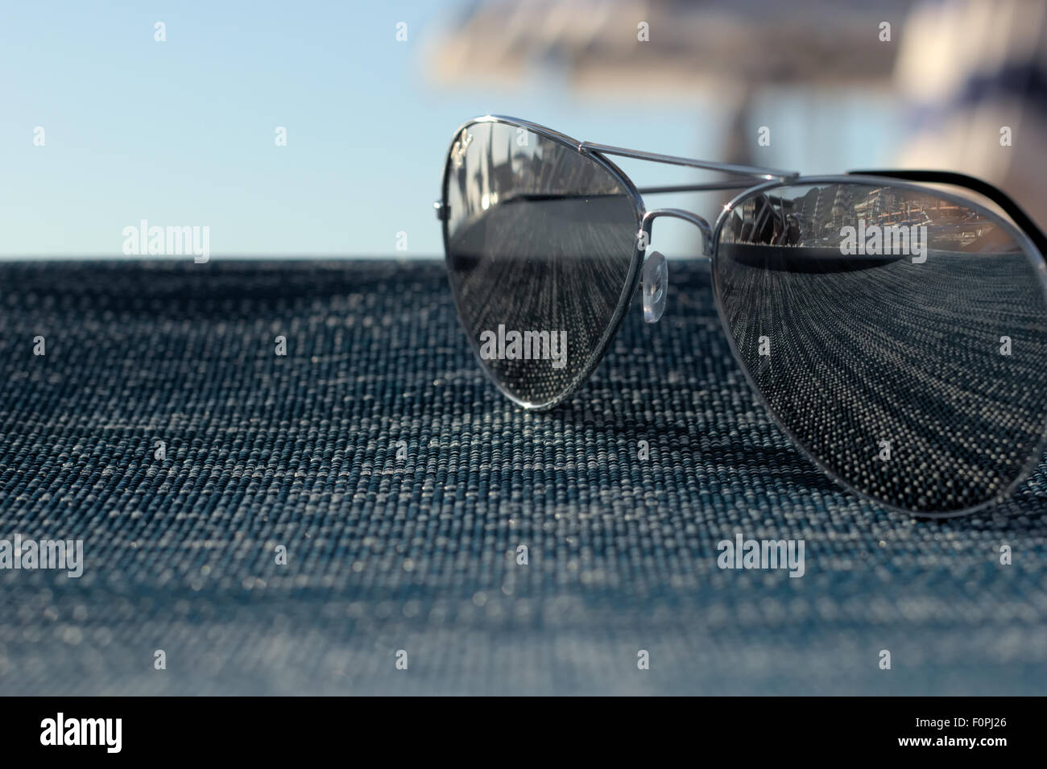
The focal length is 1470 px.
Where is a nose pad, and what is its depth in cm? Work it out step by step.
Pixel: (655, 286)
Edge pixels: (652, 322), (656, 251)
Apparent span = √((656 - 652)² + (322 - 251)²) = 71 px
True span ≈ 1.2 cm
Depth = focal length × true span / apparent span = 1470 × 1.2 / 71 = 24.8 cm
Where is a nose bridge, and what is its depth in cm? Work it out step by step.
Pixel: (687, 219)
Edge pixels: (645, 213), (712, 235)
Apparent span = √((712 - 645)² + (235 - 213)²) = 71 px
True span ≈ 1.2 cm
Depth = focal length × true span / apparent span = 1470 × 1.2 / 71 = 24.8 cm
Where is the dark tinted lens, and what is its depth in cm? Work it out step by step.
Pixel: (534, 254)
Edge pixels: (515, 126), (555, 398)
Apparent span = √((555 - 515)² + (398 - 126)²) = 275 px
True span ≈ 5.1 cm
Depth = focal length × true span / apparent span = 1470 × 5.1 / 275 = 27.3 cm
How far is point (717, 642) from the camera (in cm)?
18.8
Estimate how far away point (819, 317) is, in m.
0.238
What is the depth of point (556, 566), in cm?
20.5
